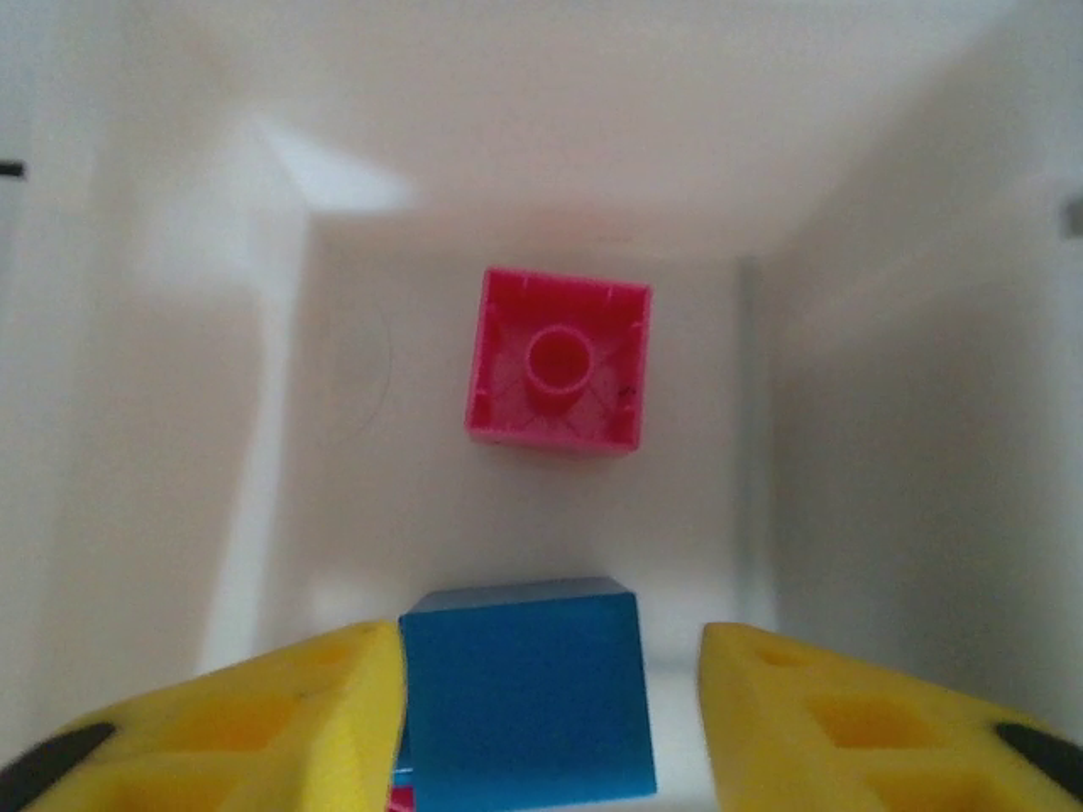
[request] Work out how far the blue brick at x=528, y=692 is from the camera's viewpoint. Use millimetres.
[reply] 108 mm
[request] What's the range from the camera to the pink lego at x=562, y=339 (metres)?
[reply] 0.126 m
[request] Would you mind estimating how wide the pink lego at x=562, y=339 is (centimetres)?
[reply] 3.2 cm
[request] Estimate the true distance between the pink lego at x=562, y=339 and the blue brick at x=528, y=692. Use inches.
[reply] 2.4 in
